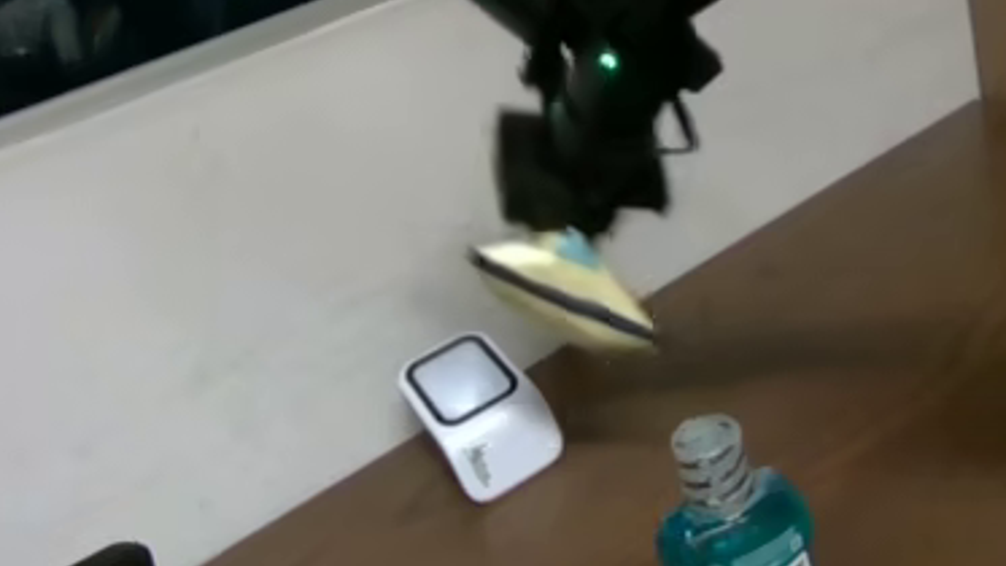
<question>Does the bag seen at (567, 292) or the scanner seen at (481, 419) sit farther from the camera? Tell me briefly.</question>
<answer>That's the scanner.</answer>
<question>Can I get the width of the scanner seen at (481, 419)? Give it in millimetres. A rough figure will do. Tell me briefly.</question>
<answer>Somewhere near 89 millimeters.</answer>
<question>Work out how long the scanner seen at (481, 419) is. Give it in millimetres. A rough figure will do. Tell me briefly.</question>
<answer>135 millimeters.</answer>
